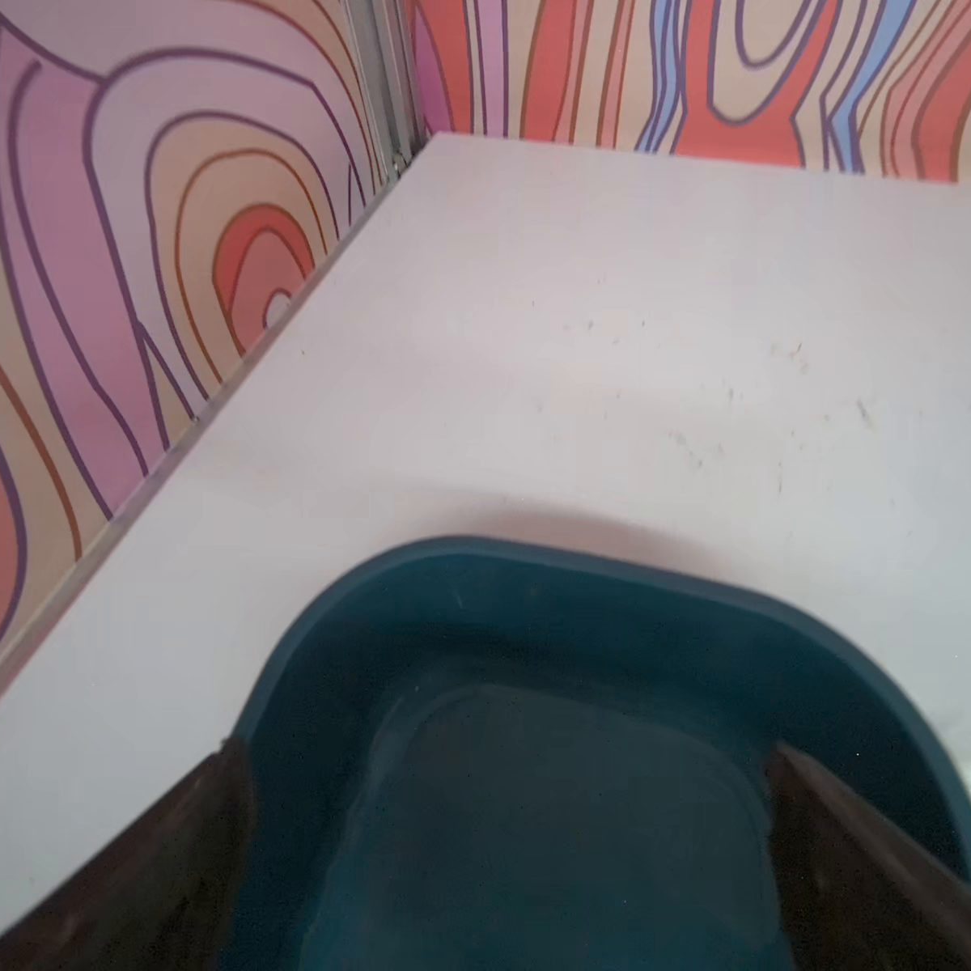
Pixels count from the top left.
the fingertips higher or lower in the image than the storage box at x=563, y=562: lower
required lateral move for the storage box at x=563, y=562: right
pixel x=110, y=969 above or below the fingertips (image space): below
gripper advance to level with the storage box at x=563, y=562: 65 millimetres
